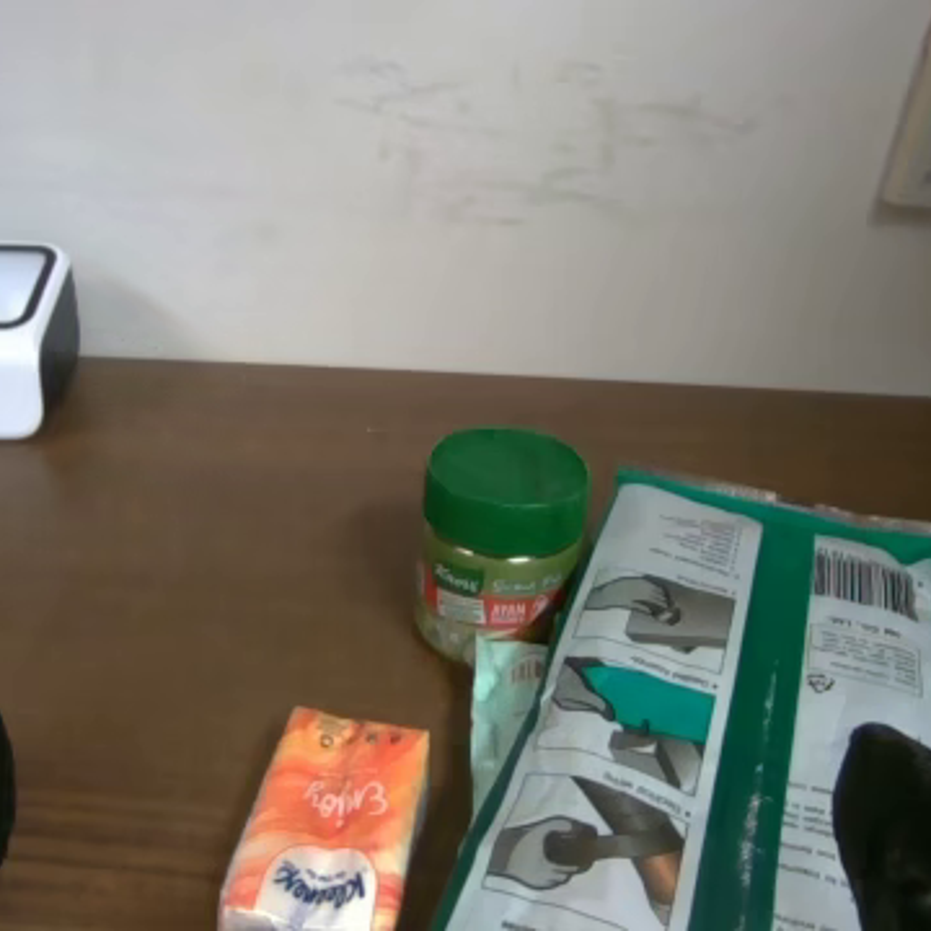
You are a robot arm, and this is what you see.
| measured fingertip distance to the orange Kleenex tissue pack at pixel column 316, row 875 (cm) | 16.8 |
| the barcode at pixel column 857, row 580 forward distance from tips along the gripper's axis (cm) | 19.9 |
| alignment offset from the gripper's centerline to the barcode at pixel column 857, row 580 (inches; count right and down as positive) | [6.7, 4.0] |
